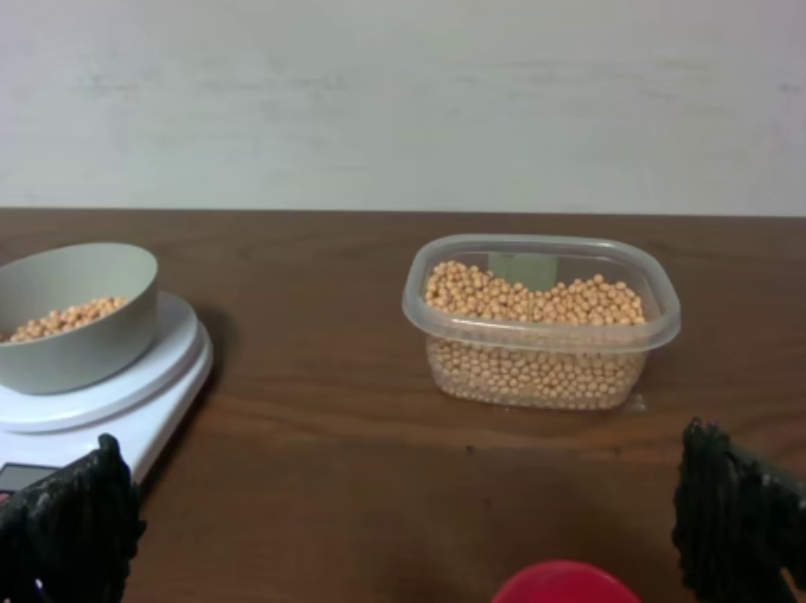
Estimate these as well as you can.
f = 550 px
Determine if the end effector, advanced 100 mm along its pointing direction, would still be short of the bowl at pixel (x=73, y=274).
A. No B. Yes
B. Yes
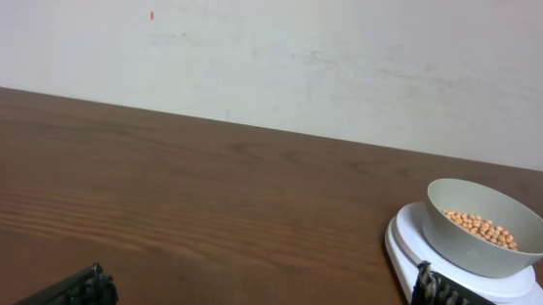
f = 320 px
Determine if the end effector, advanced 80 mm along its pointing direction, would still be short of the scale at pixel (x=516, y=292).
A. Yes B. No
A. Yes
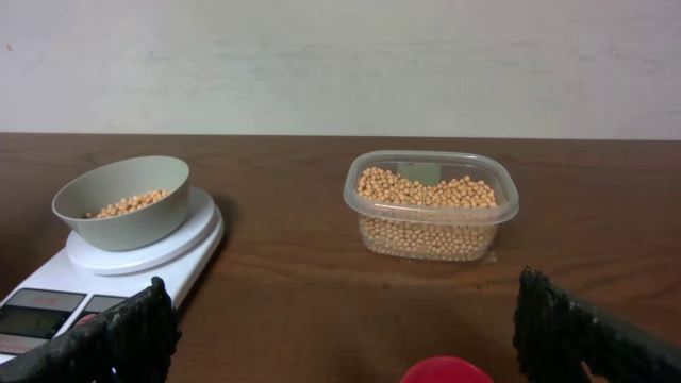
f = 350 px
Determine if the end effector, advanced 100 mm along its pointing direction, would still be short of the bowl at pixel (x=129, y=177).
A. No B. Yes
B. Yes
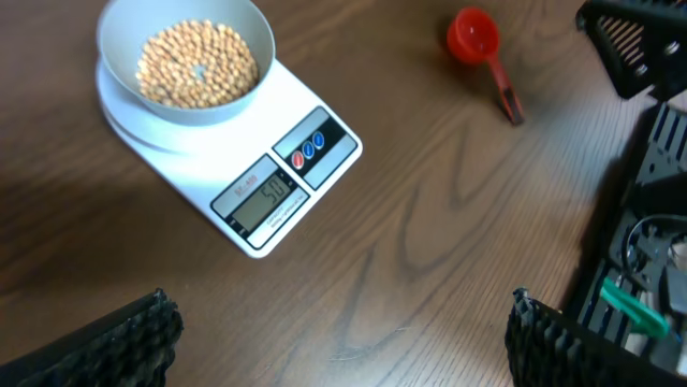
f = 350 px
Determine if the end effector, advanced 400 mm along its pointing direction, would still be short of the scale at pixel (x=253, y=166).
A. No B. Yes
A. No
